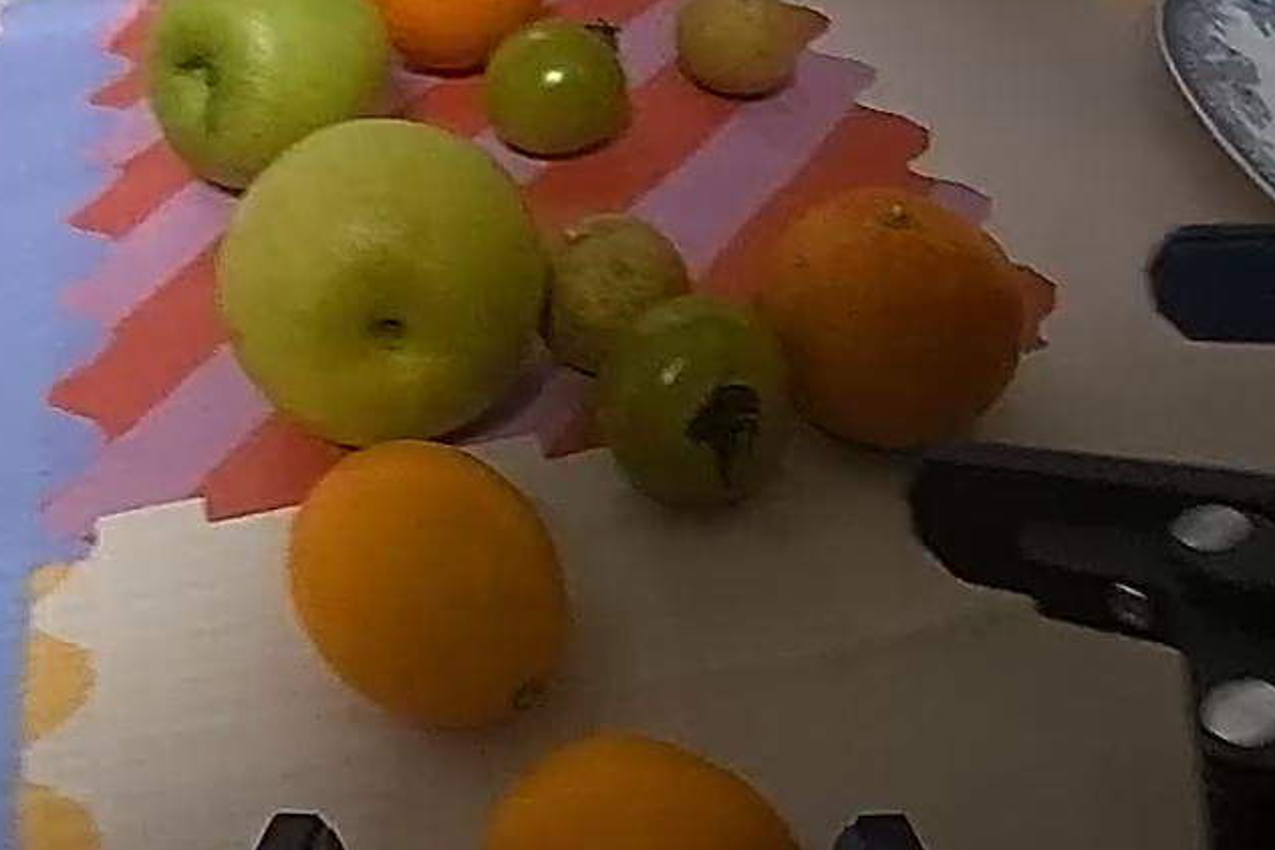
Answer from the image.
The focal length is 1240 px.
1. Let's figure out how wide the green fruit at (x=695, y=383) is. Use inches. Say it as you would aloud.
one inch
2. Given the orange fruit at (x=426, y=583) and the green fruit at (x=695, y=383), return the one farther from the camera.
the green fruit
